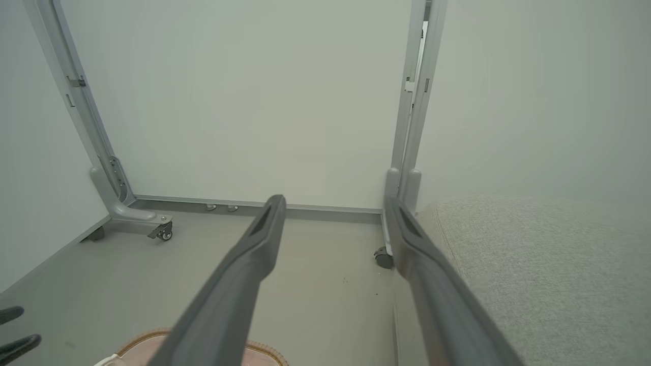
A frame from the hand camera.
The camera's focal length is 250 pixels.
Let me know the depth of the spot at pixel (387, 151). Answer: That's 0.76 m.
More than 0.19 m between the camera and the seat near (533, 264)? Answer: Yes.
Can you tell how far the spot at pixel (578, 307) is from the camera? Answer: The depth is 0.22 m.
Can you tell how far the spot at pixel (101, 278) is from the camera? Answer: 0.69 m from the camera.
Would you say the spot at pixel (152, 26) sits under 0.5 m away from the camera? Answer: No.
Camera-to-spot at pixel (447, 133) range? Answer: It's roughly 0.71 m from the lens.
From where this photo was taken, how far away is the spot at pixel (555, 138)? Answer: It's 0.68 m away.
